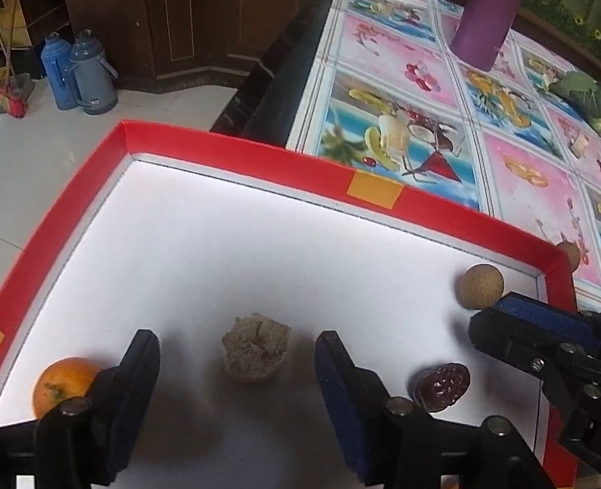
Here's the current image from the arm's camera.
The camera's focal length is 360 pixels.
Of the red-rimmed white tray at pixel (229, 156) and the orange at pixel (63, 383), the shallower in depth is the orange.
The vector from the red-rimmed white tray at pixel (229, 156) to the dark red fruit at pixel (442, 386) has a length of fourteen centimetres.
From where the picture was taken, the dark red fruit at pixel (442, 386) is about twelve centimetres away.
